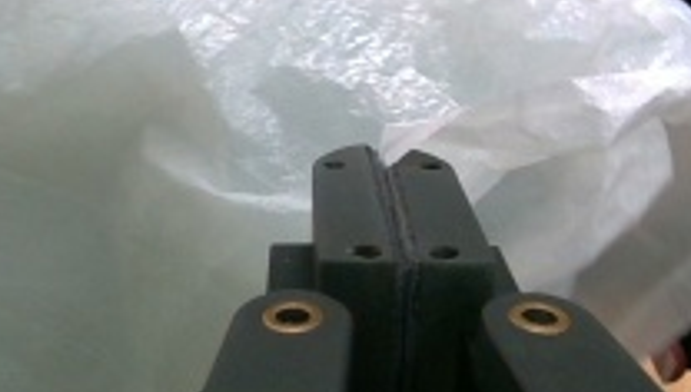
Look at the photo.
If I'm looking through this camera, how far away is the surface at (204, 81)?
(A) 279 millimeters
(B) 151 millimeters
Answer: (B) 151 millimeters
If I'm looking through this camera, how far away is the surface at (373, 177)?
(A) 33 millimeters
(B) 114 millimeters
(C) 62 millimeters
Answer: (B) 114 millimeters
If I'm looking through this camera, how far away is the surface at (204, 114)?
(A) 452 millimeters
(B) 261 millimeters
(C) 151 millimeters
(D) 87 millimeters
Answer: (C) 151 millimeters
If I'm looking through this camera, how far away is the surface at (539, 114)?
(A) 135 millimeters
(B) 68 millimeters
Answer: (A) 135 millimeters
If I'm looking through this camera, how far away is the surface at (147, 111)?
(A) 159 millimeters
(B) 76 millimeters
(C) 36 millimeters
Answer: (A) 159 millimeters
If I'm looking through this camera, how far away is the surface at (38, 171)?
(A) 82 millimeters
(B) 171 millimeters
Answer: (B) 171 millimeters
